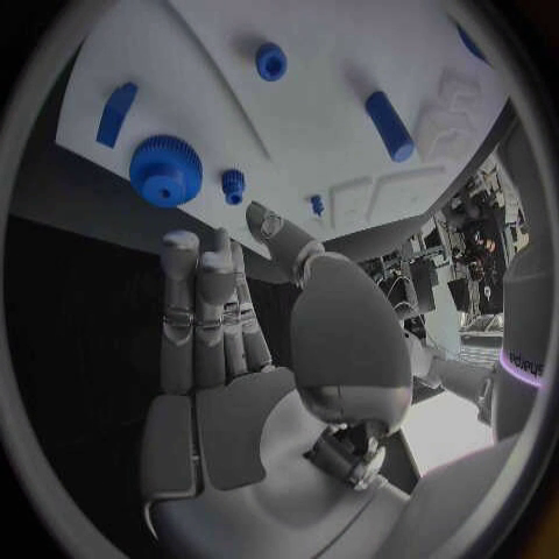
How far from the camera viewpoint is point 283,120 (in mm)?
88

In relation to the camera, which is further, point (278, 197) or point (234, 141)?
point (278, 197)

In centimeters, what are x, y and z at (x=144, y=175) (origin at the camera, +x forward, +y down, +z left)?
(8.5, -6.2, 9.8)

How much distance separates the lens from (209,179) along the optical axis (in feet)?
0.423

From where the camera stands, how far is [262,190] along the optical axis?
15.9cm

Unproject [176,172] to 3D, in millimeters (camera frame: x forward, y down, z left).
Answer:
(92, -61, 72)

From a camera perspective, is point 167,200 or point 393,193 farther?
point 393,193

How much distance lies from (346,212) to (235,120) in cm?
18.9

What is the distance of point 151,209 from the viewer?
14.1 centimetres

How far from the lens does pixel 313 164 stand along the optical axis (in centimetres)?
13.3

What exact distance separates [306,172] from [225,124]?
8.8cm

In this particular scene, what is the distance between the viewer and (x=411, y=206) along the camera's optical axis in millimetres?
212

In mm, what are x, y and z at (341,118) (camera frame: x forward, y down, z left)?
(86, -94, -49)

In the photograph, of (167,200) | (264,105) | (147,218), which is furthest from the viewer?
(147,218)

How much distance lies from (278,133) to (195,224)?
15.0 cm

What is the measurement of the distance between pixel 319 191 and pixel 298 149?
6.8 cm

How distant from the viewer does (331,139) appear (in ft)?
0.343

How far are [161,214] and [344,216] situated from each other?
25.9cm

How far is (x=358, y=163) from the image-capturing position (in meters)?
0.132

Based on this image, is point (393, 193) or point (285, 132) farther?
point (393, 193)

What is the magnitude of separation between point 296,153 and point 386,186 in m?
0.133

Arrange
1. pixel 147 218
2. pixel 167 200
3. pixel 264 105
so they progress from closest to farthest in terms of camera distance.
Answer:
1. pixel 264 105
2. pixel 167 200
3. pixel 147 218

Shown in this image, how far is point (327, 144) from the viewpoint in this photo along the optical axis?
111 mm
